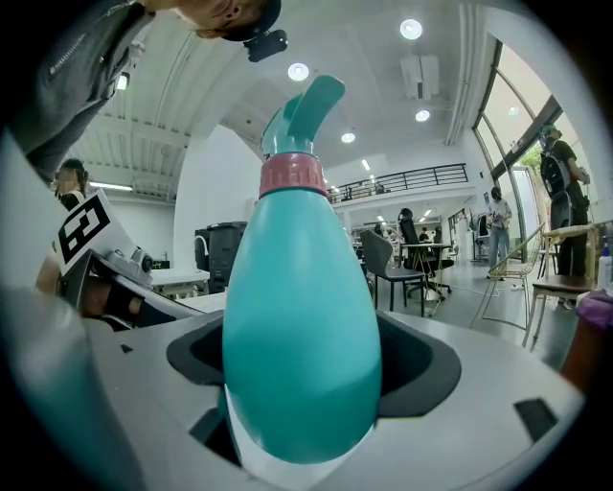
### Camera-to-pixel (x=184, y=204) range in meters? Reply in plain English.
The camera is 1.59 metres from pixel (x=184, y=204).

### Work out how far pixel (x=426, y=307) is from the camera's viewpoint. [meters] Reply in plain English.
1.14 metres from the camera.

### Give me the direct distance from pixel (x=224, y=281) to the teal spray bottle at (x=300, y=288). [meters] Reply in plain English.
Just about 1.77 metres.

### which is deeper pixel (x=394, y=208) or the teal spray bottle at (x=300, y=288)
Reply in plain English.
Probably pixel (x=394, y=208).

### Which would the camera see as farther away: pixel (x=345, y=125) or pixel (x=402, y=301)? Reply in plain English.
Pixel (x=345, y=125) lies farther out.

### Determine whether pixel (x=403, y=304) is positioned at a distance of less than 2 metres from the camera.
Yes.

### how far is it pixel (x=403, y=304) to pixel (x=394, y=208)
[meters] Reply in plain English.
About 4.42 metres apart.

